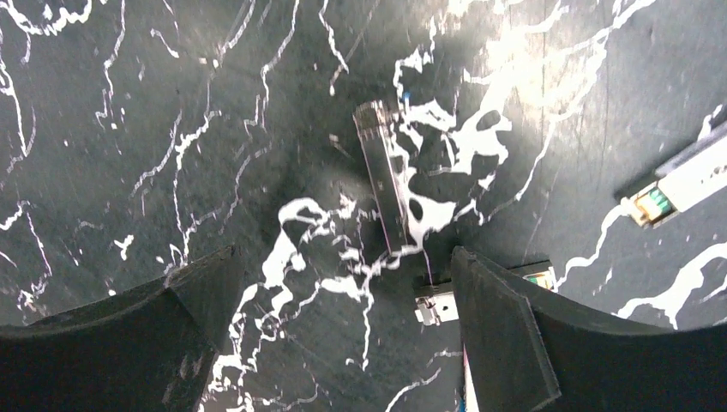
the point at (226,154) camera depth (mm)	157
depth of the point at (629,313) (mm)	147
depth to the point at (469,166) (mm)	139
